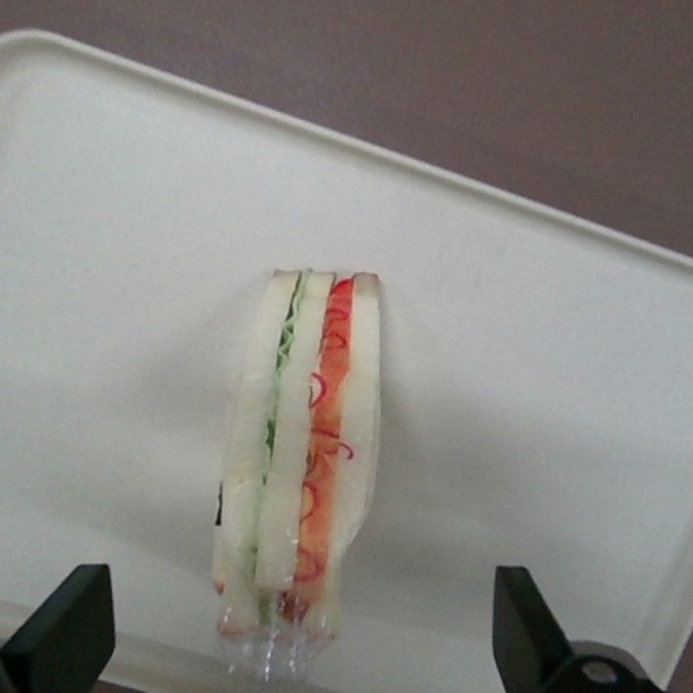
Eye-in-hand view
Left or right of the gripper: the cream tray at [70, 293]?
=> Left
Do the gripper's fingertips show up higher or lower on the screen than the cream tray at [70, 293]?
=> Lower
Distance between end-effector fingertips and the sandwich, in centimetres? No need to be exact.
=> Approx. 6 cm
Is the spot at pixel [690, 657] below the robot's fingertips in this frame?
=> Yes
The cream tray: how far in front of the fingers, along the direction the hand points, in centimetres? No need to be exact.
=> Approx. 13 cm
